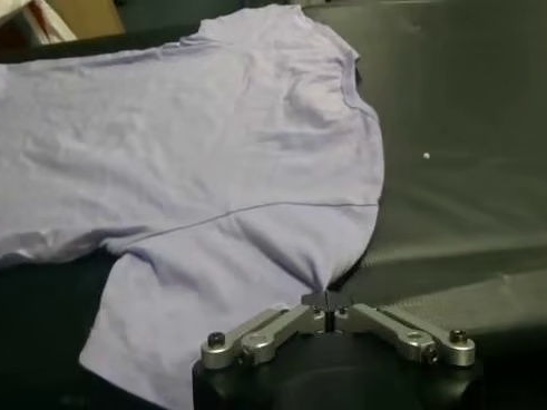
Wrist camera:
far object point (37, 187) vs point (458, 231) = point (37, 187)
straight-line distance point (266, 300) to point (474, 117) (metres) = 0.28
depth at point (266, 300) (metres) = 0.26
farther from lens, point (277, 277) or point (299, 115) = point (299, 115)
